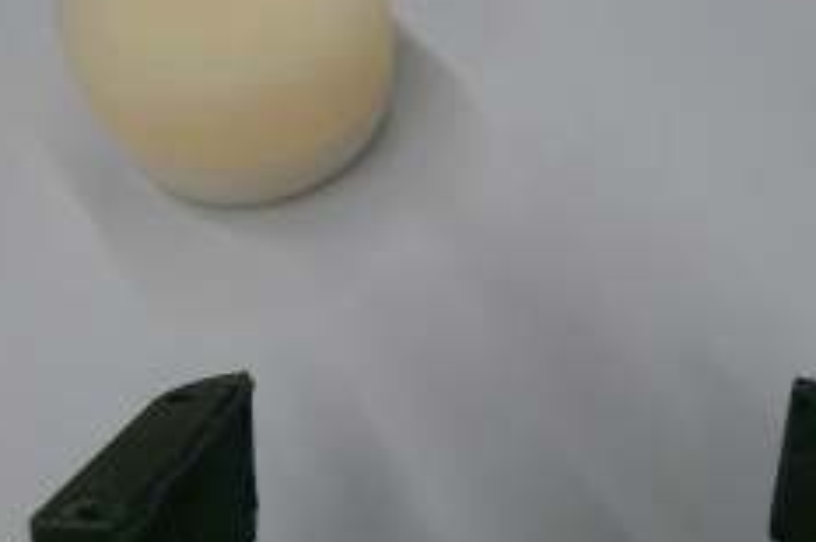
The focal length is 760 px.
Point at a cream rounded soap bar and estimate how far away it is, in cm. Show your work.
Position in the image: (225, 40)
Opposite edges: (75, 75), (390, 75)
Size in pixels = 390 - 75 = 315 px
True size ≈ 6.1 cm
Distance from the camera = focal length * true size / size in pixels = 760 * 6.1 / 315 = 14.7 cm
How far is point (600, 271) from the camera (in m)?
0.154
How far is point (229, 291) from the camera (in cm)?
15.6
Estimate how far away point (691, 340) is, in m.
0.146
